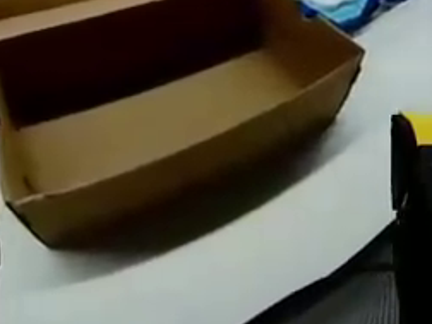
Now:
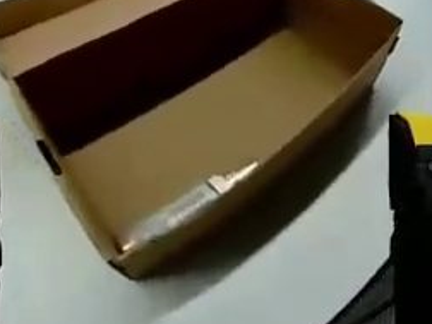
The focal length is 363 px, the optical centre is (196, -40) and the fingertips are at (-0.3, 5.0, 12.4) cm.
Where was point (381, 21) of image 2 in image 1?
[342, 48]
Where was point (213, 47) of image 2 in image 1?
[182, 54]
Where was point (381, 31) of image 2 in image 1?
[340, 57]
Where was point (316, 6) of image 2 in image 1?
[284, 27]
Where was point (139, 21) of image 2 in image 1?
[108, 15]
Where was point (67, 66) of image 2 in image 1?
[38, 44]
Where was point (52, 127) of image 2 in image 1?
[12, 95]
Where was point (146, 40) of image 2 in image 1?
[117, 36]
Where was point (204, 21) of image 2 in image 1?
[173, 27]
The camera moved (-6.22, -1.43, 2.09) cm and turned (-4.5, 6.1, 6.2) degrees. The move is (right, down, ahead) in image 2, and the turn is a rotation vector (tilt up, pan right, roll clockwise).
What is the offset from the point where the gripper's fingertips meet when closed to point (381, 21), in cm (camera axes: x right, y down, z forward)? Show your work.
Match in image 1: (342, 48)
Lens distortion: too large to triangulate
Depth by eye ≈ 29.5 cm
Right of the camera ≈ 16.8 cm
Down from the camera ≈ 5.5 cm
From the fingertips = (right, down, depth) - fingertips = (16.8, 5.5, 29.5) - (-0.3, 5.0, 12.4) = (17.1, 0.5, 17.1) cm
Between the fingers? no
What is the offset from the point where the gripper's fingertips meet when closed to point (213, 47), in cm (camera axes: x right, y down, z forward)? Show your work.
Match in image 1: (182, 54)
Lens distortion: small
Corrected for the turn = (182, 54) rotated by (4.5, -6.1, -6.2) degrees = (152, 28)
Shift in x = 152 - 213 = -61 px
Pixels from centre = 152 - 196 = -44 px
Depth = (focal length · move right - pixels from centre · move ahead) / shift = (363 · (-6.22) - (-44) · 2.09) / (-61) = (-2257.86 - (-91.96)) / (-61) = -2165.9 / (-61) = 35.5 cm
Right of the camera ≈ 1.7 cm
Down from the camera ≈ 8.7 cm
From the fingertips = (right, down, depth) - fingertips = (1.7, 8.7, 35.5) - (-0.3, 5.0, 12.4) = (2.0, 3.7, 23.1) cm
Between the fingers? no
